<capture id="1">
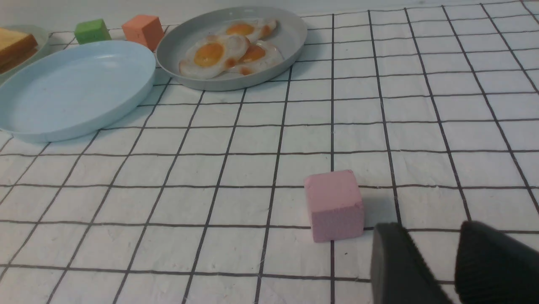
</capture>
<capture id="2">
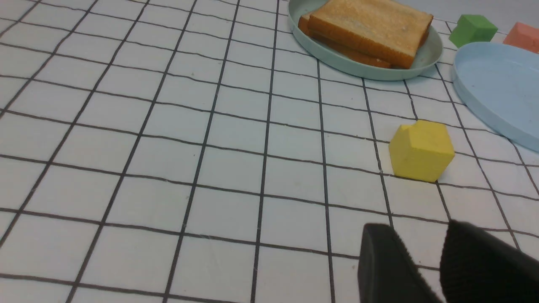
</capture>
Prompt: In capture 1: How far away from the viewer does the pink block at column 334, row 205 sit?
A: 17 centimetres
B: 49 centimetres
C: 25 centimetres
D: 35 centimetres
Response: C

